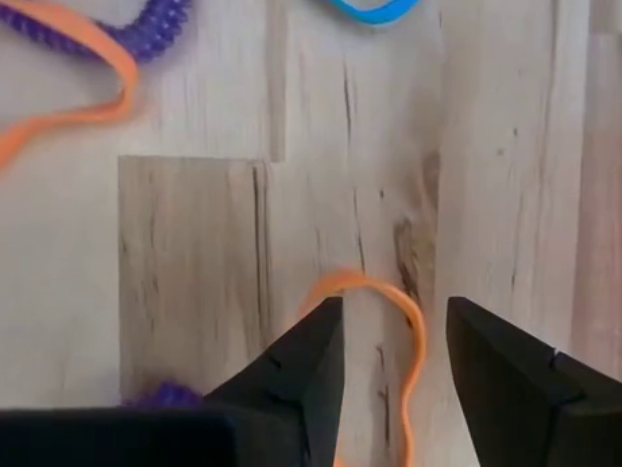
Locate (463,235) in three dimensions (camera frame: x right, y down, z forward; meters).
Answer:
(0.045, 0.001, 0.124)

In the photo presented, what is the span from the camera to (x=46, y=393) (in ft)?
0.41

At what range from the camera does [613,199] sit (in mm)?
124

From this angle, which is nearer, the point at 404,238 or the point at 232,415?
the point at 232,415

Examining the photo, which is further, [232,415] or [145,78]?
[145,78]

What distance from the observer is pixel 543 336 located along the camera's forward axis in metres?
0.13

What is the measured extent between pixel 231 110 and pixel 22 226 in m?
0.06

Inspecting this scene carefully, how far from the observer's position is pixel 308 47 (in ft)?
0.40

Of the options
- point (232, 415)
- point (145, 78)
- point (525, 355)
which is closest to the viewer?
point (232, 415)

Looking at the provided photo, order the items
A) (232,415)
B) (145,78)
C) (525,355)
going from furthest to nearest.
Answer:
(145,78), (525,355), (232,415)

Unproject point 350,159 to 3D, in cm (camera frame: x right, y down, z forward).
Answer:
(1.1, -2.1, 12.3)

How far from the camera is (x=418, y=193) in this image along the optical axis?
0.12 metres

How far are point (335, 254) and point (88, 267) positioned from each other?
66 mm

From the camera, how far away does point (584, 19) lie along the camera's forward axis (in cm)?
12.1

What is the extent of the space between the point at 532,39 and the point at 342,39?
0.184 feet

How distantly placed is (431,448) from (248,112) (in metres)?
0.11

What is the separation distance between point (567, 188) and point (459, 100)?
0.139 ft

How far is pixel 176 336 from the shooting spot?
12.5cm

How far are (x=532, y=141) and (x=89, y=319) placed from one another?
13.5 cm

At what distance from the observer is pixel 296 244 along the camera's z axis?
12.4cm

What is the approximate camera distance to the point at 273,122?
0.12 metres

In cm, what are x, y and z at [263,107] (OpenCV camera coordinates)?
(-1.2, -3.5, 12.2)

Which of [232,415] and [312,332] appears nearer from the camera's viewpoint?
[232,415]
